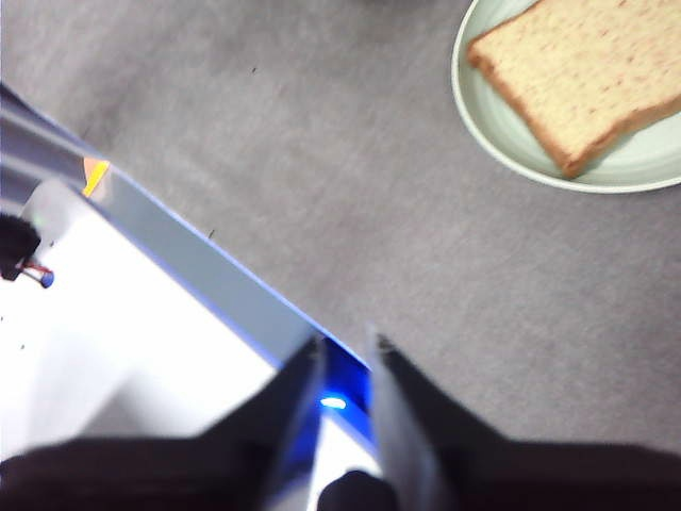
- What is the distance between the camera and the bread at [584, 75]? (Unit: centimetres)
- From the lens, the bread at [584, 75] is about 30.5 centimetres away.
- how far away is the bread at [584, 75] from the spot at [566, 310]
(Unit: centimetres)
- The spot at [566, 310] and the bread at [584, 75] sit about 14.9 centimetres from each other.
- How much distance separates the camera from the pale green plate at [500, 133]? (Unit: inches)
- Measured from the camera, the pale green plate at [500, 133] is 12.8 inches away.
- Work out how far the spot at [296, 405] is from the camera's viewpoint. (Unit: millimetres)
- The spot at [296, 405] lies at roughly 90 millimetres from the camera.
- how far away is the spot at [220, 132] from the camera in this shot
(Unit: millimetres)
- The range from the camera to the spot at [220, 132] is 427 millimetres.
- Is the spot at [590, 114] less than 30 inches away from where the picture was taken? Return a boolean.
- True
